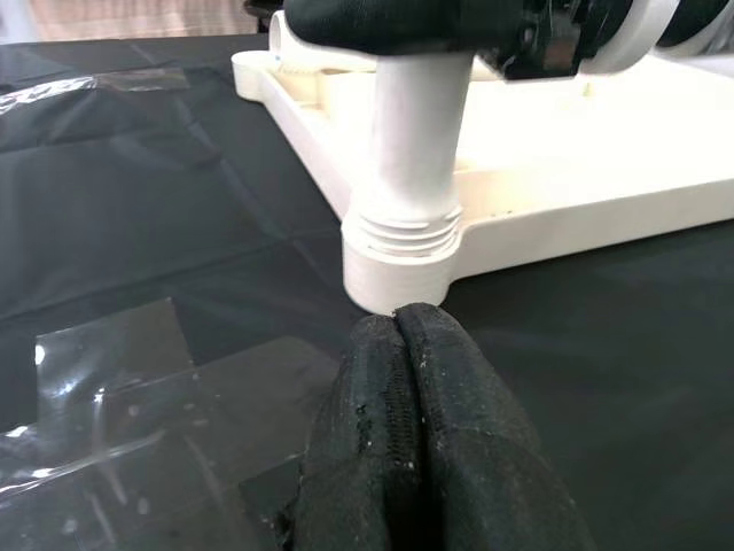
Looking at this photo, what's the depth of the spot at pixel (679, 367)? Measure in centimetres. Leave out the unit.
18.1

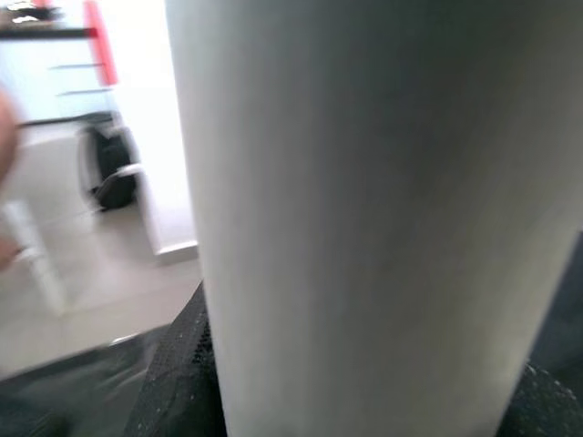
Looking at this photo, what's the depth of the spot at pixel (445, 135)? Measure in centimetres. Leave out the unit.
4.1

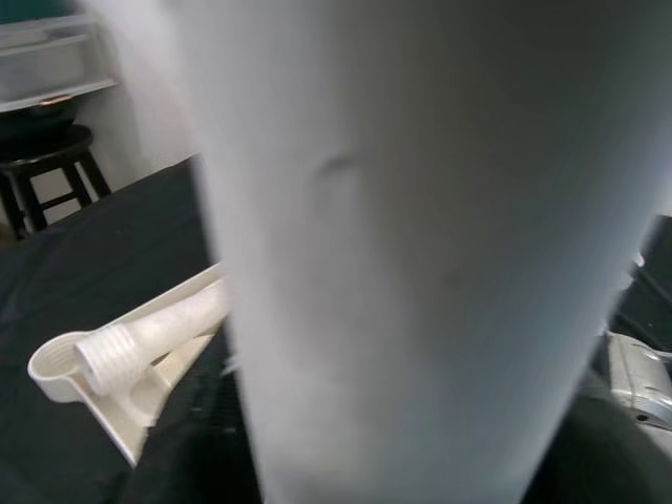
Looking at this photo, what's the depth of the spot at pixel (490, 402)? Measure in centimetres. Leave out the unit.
5.8

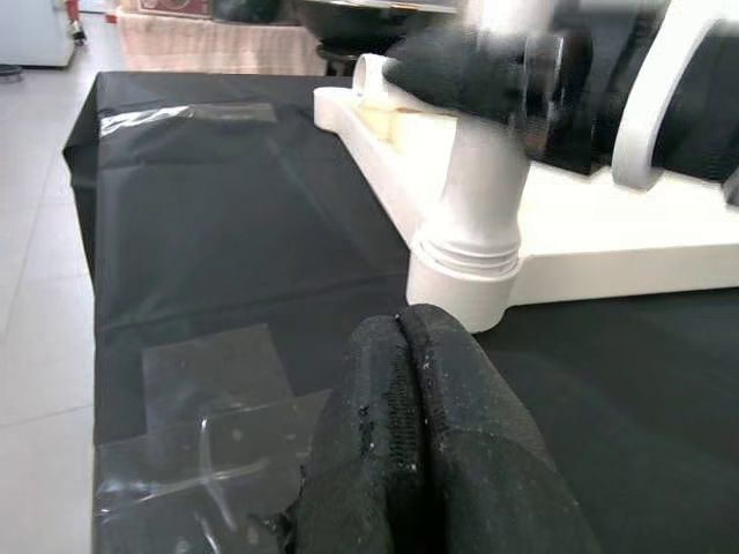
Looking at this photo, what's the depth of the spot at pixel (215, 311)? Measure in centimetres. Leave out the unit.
20.1

